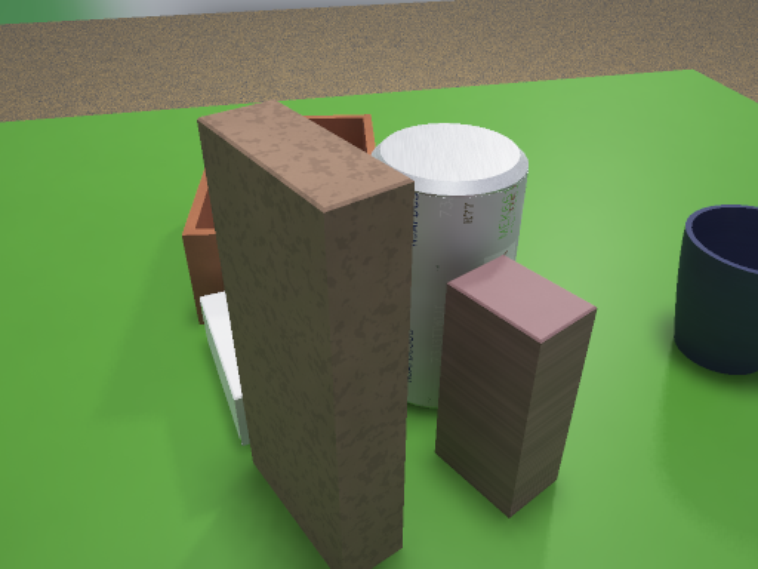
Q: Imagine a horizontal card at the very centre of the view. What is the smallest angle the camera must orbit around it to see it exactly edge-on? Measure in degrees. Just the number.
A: 35
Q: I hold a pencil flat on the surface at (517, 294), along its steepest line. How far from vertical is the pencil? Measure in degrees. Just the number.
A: 90
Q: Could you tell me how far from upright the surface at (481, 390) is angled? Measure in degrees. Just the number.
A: 0
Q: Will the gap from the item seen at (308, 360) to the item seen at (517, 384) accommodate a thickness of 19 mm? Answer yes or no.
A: Yes
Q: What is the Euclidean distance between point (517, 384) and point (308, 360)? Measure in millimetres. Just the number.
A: 81
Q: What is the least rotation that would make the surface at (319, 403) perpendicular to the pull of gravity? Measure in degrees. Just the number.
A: 90
